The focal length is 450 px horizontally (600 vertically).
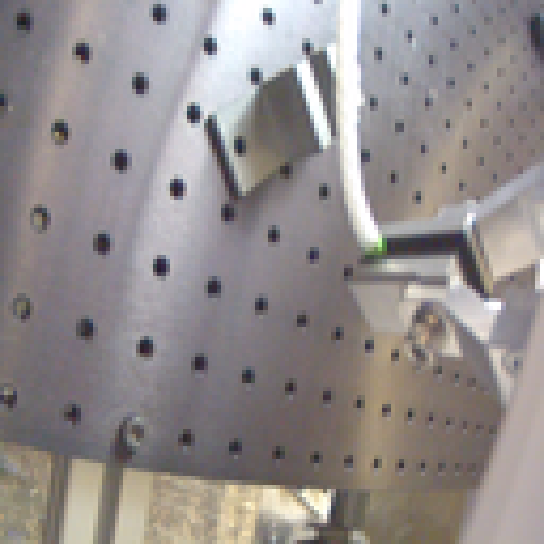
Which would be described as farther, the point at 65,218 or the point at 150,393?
the point at 150,393

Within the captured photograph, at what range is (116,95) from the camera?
0.528 ft

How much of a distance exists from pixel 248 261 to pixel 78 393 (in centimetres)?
8.5

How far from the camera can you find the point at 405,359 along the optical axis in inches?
10.62

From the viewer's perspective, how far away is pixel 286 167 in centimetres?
21.4

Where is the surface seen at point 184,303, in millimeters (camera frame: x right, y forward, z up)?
(-38, 182, -9)

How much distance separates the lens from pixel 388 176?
0.834ft

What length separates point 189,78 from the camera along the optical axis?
0.179 metres

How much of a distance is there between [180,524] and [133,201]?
0.758ft

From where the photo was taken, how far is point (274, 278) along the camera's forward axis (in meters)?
0.208

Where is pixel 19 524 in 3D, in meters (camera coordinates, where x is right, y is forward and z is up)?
(-0.174, 0.252, -0.127)

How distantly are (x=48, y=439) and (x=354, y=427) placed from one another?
0.531 feet

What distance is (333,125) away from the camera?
203 mm

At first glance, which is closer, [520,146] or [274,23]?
[274,23]

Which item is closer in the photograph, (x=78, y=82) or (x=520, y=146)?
(x=78, y=82)

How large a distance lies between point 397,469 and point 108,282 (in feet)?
0.662

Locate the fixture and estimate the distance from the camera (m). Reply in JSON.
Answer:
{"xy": [274, 133], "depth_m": 0.201}

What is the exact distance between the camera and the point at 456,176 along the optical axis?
0.299 meters

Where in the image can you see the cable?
(346, 159)
